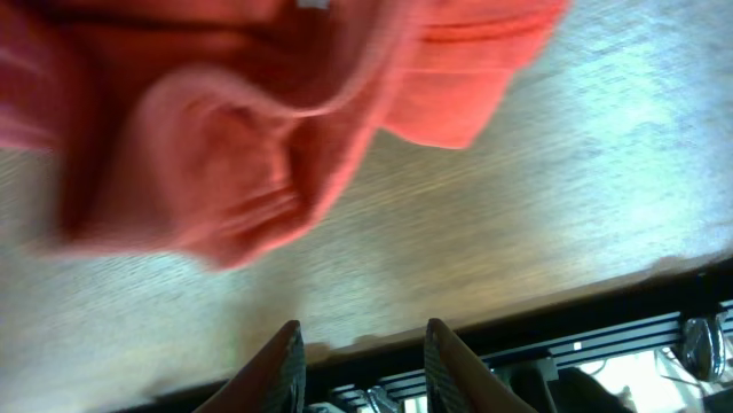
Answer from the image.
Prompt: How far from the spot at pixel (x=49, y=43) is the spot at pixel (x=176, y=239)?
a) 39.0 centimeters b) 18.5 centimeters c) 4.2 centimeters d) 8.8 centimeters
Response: d

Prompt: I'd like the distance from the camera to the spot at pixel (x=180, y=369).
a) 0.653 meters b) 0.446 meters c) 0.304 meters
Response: c

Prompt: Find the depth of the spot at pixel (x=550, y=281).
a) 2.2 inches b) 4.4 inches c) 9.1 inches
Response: c

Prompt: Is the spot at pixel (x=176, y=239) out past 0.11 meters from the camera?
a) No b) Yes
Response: b

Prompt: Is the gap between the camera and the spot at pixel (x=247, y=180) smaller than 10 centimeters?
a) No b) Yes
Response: a

